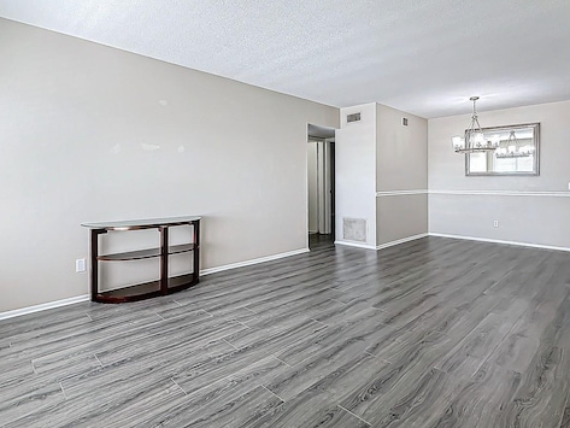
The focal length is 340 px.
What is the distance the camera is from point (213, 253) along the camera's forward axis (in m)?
4.67

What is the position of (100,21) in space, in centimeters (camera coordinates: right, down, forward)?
(-165, -173, 297)

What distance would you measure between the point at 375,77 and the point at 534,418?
396 centimetres

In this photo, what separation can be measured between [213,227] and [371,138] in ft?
10.8

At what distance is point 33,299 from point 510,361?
13.2ft

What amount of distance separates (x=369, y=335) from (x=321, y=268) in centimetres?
214

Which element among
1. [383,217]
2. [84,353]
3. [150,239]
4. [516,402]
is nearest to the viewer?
[516,402]

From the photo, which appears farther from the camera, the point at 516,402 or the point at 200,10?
the point at 200,10

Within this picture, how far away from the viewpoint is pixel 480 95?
17.5ft

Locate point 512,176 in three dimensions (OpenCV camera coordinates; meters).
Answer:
(4.38, -0.73, 6.46)

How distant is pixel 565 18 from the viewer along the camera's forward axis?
2.74 metres

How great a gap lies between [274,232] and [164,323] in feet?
8.53

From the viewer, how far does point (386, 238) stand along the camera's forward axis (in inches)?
254

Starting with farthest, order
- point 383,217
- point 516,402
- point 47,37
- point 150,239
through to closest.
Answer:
point 383,217
point 150,239
point 47,37
point 516,402

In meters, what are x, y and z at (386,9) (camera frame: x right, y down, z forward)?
(0.83, -1.67, 2.66)

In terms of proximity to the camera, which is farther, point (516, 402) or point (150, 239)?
point (150, 239)

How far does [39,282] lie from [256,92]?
3528 mm

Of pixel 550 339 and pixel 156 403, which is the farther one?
pixel 550 339

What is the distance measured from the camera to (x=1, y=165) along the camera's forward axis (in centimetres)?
301

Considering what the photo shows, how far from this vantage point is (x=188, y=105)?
13.9 ft

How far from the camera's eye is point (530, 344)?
2.60m

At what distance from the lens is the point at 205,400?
2.01m

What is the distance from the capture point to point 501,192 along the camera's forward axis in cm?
659
